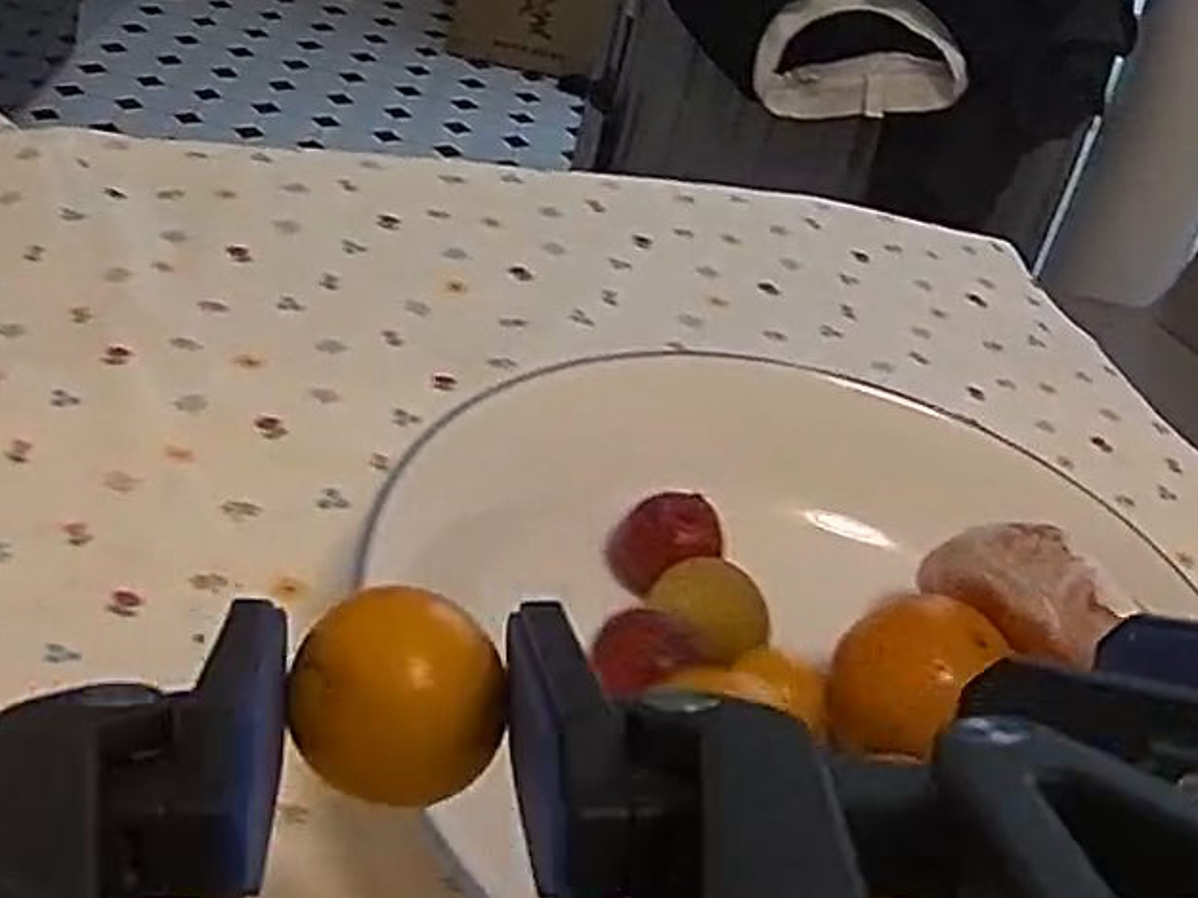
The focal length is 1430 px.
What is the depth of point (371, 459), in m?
0.353
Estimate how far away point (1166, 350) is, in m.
1.143
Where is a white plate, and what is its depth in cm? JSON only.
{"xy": [837, 484], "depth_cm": 34.2}
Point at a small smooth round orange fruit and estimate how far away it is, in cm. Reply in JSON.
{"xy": [392, 681], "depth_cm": 13.2}
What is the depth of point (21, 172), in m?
0.436
